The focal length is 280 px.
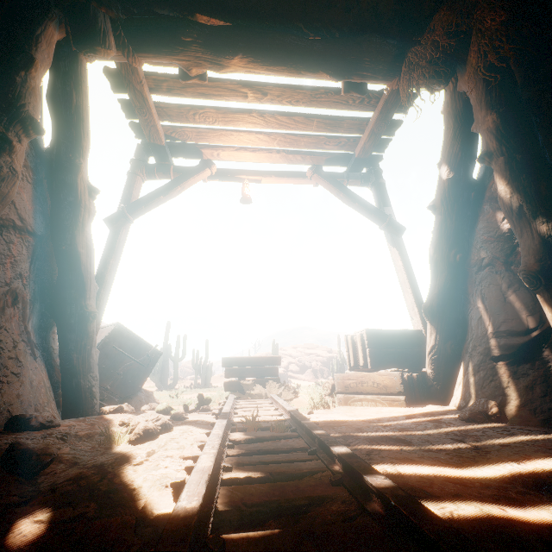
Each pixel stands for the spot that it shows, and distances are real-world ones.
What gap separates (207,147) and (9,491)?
201 inches

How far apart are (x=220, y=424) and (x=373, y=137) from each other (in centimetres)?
497

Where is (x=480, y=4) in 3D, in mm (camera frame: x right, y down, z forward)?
(1773, -2348, 2389)

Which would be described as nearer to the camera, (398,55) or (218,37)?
(218,37)

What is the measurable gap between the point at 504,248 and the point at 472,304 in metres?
0.81

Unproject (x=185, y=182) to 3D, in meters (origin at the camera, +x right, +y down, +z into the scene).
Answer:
(-1.63, -1.69, 4.99)

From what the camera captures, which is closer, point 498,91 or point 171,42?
point 498,91

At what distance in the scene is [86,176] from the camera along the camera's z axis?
3.25 meters

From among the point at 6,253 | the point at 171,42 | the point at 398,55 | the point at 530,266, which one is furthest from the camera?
the point at 398,55

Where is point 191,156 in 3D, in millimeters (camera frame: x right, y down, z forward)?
(-1621, -2303, 5320)

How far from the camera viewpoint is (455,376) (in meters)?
3.73

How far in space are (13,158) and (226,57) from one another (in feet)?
7.81

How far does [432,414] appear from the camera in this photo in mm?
2969

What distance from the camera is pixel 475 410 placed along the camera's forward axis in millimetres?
2658

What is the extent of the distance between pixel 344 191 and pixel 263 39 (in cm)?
284

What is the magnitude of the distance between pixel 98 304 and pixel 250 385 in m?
2.95

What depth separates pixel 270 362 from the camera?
18.3ft

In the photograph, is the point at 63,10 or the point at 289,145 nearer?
the point at 63,10

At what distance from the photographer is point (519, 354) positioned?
8.89ft

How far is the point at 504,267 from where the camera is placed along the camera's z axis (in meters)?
3.01

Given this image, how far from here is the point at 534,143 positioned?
99.7 inches

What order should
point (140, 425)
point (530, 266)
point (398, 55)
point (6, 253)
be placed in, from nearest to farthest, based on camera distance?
point (140, 425)
point (530, 266)
point (6, 253)
point (398, 55)

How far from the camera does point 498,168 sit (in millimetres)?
2686
